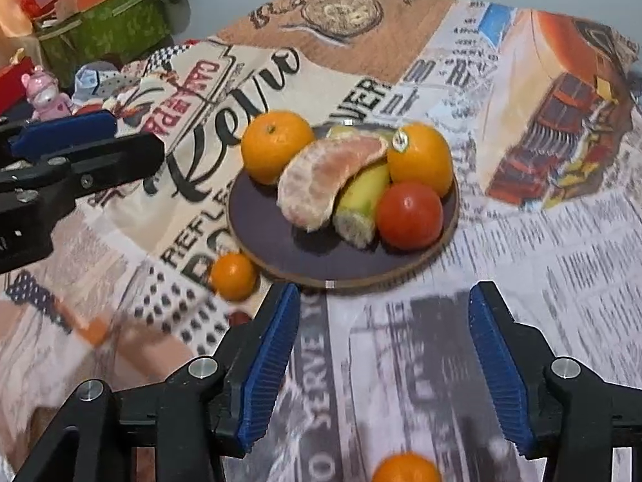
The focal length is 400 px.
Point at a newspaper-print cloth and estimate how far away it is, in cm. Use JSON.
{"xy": [573, 213], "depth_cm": 32.3}
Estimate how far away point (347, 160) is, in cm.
30.7
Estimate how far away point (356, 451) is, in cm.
19.9
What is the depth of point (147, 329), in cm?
25.0
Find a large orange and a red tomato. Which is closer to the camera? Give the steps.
Large orange: at (276, 135), depth ≈ 32.1 cm
Red tomato: at (408, 217), depth ≈ 27.7 cm
Depths: 27.7 < 32.1
Answer: red tomato
